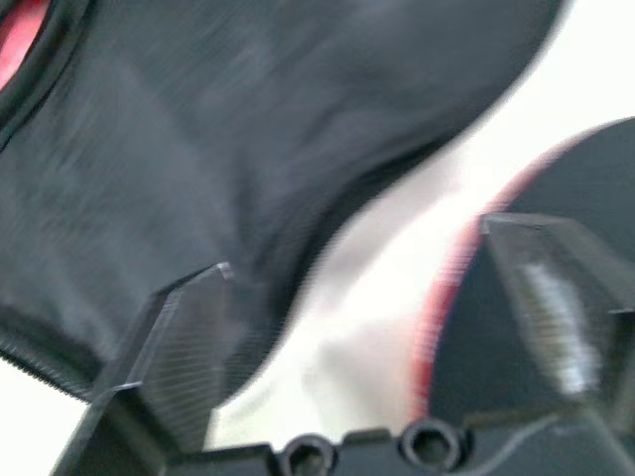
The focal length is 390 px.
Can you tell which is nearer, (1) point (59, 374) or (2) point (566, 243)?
(2) point (566, 243)

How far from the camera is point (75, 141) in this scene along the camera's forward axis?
0.445ft

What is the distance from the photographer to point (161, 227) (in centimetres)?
13.3

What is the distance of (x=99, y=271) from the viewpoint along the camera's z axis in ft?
0.427

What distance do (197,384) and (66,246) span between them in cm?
8.6

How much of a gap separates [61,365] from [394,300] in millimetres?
110

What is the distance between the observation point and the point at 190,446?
0.067m

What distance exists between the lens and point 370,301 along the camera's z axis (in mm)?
133

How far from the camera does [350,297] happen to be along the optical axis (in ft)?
0.436

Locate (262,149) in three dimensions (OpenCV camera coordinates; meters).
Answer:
(-0.017, -0.031, 0.137)

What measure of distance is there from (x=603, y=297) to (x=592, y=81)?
0.442 ft

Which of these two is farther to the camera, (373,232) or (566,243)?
(373,232)

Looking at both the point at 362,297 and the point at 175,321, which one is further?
the point at 362,297

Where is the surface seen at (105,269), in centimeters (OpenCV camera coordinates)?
(-6.9, 1.0, 13.0)

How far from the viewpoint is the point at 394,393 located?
128 millimetres

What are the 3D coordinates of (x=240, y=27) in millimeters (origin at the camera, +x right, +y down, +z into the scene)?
(-27, -78, 144)

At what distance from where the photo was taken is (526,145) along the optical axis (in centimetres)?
14.7

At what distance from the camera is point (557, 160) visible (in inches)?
5.65

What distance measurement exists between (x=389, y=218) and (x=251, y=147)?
0.179 feet

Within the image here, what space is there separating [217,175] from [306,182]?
31 mm

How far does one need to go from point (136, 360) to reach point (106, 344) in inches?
2.86
